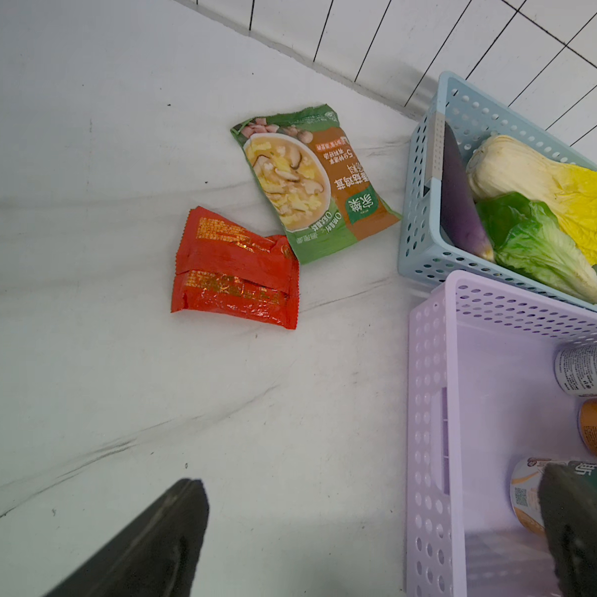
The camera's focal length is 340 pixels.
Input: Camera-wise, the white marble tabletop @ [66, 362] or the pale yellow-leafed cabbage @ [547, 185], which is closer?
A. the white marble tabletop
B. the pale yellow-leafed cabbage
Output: A
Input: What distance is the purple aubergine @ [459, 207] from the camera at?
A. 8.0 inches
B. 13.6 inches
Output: B
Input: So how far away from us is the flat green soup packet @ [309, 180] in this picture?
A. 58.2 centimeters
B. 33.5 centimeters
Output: B
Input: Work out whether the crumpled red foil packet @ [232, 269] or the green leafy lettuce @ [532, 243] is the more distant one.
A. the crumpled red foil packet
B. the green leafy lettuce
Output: B
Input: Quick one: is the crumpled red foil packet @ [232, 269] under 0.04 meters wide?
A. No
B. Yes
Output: A
